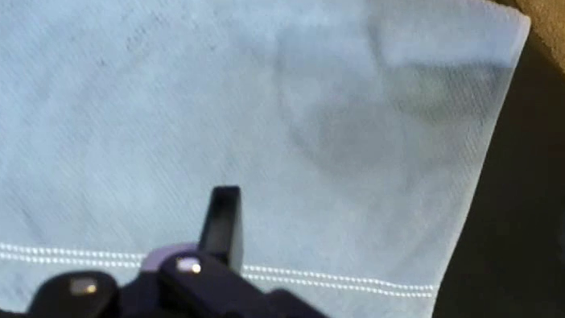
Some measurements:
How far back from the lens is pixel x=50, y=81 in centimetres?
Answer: roughly 48.3 cm
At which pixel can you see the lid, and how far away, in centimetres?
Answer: not in the image
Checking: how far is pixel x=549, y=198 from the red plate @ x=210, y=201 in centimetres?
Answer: red plate not visible
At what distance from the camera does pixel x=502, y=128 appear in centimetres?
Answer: roughly 52.0 cm
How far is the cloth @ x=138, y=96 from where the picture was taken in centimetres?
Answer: roughly 49.0 cm
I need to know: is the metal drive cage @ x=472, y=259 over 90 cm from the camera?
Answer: not in view
